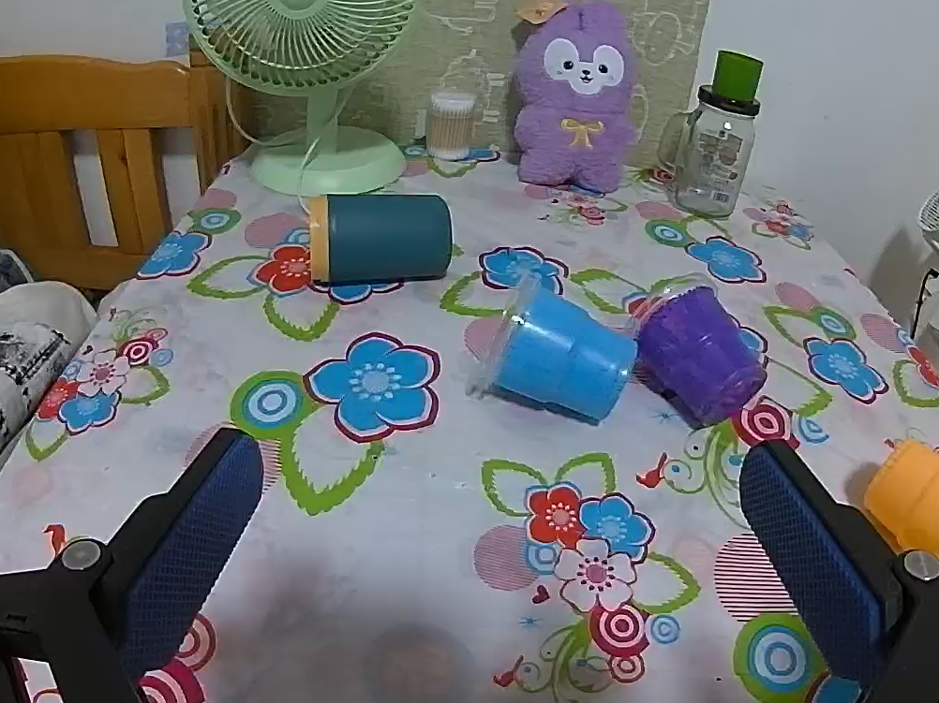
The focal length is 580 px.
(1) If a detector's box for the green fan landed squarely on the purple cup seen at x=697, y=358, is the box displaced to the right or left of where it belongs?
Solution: Right
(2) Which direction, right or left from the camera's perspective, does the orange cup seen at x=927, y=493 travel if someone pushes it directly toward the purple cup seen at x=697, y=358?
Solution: Left
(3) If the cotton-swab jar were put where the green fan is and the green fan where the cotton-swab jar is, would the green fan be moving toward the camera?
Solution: No
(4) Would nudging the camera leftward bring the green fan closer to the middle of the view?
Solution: Yes
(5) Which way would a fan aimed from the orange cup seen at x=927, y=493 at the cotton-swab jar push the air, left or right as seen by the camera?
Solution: Left
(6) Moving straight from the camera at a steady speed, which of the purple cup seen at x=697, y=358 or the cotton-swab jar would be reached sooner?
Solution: The purple cup
